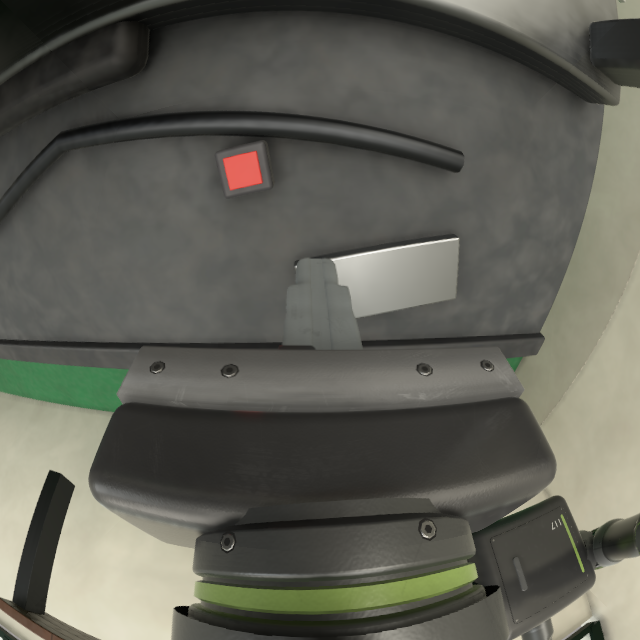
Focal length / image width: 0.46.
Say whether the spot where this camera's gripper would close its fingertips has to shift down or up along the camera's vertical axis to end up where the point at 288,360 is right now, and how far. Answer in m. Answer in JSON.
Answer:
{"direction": "down", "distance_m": 0.036}

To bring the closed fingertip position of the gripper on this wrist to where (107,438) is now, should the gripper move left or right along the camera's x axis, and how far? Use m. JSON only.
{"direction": "left", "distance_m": 0.045}

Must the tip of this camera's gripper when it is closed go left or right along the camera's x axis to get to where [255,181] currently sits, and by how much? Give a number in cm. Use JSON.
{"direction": "left", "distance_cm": 5.2}

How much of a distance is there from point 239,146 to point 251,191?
0.136 feet

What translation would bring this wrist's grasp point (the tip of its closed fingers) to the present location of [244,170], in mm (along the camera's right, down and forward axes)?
(-60, -99, 57)

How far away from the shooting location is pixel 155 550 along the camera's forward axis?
1037mm

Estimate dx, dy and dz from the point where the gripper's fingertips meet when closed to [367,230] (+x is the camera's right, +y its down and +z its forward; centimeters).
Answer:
(5.1, -6.6, 12.6)

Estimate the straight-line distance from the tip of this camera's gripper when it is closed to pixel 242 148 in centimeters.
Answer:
14.0

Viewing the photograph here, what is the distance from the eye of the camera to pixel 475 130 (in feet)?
0.746

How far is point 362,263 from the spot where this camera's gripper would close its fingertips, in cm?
14.3

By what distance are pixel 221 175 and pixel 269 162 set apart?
0.140ft

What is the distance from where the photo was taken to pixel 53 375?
4.929 feet

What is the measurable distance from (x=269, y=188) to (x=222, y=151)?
5.3cm

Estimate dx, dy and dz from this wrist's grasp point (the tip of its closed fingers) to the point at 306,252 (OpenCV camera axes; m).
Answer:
(-0.011, -0.044, 0.136)

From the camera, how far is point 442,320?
0.364 metres

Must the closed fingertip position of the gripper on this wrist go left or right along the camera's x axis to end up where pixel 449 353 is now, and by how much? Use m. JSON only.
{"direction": "right", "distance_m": 0.040}

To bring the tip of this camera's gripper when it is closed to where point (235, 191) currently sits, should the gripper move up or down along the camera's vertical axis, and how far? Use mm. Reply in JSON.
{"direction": "up", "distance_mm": 85}

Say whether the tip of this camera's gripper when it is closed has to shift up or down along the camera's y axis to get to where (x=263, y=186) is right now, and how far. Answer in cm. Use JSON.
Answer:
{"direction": "up", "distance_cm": 8.9}

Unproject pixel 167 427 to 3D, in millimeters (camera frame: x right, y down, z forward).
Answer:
(-33, 23, 55)

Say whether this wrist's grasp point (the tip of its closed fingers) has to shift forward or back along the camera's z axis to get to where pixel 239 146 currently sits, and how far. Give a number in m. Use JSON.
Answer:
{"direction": "forward", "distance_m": 0.048}
